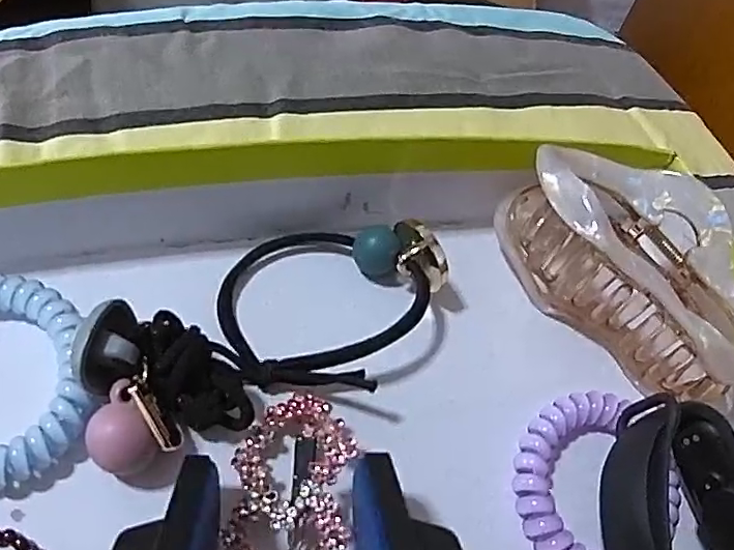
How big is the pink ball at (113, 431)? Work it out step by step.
Physical span ≈ 1.5 cm
Opposite edges: (100, 408), (135, 471)
Span in pixels = √((135 - 100)² + (471 - 408)²) = 72 px
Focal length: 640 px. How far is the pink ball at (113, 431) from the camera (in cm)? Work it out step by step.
Distance = focal length × physical span / span in pixels = 640 × 1.5 / 72 = 13.3 cm
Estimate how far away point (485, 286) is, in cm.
17.7
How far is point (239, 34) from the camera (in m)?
0.230
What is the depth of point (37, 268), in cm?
15.5
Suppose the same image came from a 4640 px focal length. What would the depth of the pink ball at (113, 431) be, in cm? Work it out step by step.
Distance = focal length × physical span / span in pixels = 4640 × 1.5 / 72 = 96.7 cm
